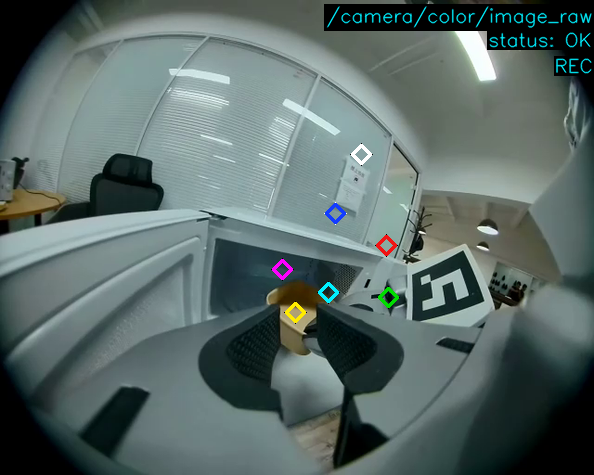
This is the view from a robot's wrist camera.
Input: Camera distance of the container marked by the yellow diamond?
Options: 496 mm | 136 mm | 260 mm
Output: 260 mm
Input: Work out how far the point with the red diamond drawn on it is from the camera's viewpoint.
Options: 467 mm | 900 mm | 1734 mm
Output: 1734 mm
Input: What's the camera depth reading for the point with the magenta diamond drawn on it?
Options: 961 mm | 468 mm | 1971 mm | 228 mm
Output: 468 mm
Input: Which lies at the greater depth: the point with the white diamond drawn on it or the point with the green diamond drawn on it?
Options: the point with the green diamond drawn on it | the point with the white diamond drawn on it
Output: the point with the white diamond drawn on it
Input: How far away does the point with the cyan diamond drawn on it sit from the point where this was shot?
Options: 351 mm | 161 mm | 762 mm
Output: 351 mm
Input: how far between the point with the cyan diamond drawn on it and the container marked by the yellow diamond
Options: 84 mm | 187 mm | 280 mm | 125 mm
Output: 125 mm
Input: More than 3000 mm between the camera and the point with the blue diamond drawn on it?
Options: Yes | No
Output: No
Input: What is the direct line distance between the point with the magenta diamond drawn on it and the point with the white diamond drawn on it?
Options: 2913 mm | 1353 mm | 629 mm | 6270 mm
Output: 1353 mm
